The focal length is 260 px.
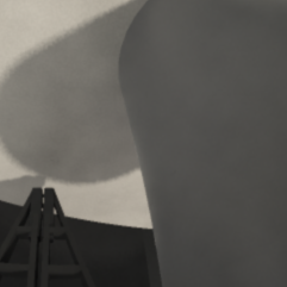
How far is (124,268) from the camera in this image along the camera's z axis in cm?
52.9

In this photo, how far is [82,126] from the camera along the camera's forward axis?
0.11m

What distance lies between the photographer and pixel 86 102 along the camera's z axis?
0.327 ft

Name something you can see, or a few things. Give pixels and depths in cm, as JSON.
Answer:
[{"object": "mug", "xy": [276, 174], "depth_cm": 2.9}]

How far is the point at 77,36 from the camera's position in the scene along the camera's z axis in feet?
0.26

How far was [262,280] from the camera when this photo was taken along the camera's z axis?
0.081 feet

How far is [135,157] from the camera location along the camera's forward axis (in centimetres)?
12.8

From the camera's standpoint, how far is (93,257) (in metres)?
0.51

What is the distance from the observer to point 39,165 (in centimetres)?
12.0
